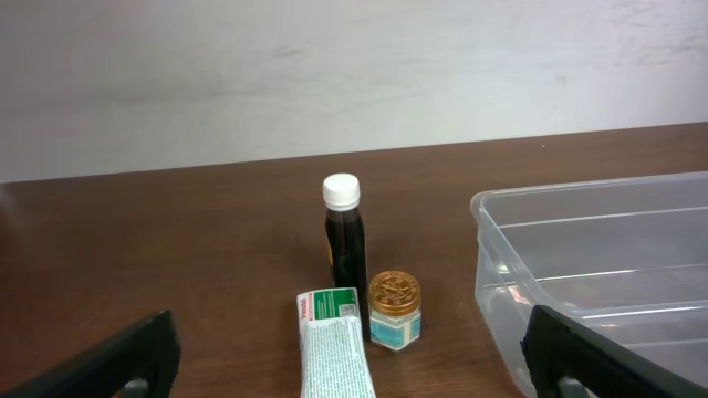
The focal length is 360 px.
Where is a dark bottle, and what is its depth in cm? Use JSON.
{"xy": [343, 222], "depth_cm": 29.6}
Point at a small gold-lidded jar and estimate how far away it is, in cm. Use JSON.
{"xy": [394, 289], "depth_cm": 27.1}
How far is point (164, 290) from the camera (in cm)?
35.9
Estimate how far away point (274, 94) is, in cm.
57.0
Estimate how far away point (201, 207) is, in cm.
49.9
